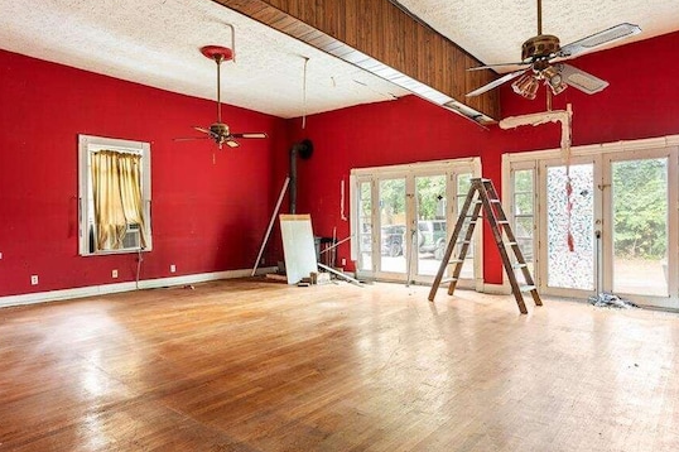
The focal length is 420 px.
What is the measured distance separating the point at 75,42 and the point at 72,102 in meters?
1.20

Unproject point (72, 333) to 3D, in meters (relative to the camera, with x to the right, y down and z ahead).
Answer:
(-2.79, 1.13, 4.41)

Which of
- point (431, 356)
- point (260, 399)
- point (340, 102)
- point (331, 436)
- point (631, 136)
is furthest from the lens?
point (340, 102)

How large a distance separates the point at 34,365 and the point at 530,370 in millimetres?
3987

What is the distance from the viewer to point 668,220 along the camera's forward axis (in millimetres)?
5123

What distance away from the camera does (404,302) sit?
5925mm

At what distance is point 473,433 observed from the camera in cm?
226

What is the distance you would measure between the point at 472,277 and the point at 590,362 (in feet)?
11.8

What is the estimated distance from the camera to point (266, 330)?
14.8 feet

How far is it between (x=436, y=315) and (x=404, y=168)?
3.29 m

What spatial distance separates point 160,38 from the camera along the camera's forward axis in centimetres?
532

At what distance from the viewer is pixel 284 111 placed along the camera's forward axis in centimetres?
894

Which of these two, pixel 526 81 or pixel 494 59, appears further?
pixel 494 59

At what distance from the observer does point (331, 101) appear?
26.7 feet

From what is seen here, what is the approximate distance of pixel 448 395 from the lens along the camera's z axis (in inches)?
108

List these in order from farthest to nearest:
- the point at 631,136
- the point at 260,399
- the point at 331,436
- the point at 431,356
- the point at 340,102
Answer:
the point at 340,102 → the point at 631,136 → the point at 431,356 → the point at 260,399 → the point at 331,436

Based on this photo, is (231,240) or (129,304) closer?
(129,304)

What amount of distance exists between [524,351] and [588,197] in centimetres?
316

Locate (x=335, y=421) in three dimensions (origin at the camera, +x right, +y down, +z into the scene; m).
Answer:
(-0.03, 1.15, 2.45)

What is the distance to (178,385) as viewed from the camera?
9.89 ft

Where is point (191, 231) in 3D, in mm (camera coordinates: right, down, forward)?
(-2753, 111, 7850)

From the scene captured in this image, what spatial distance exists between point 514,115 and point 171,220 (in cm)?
601

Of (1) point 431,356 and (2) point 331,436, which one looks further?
(1) point 431,356
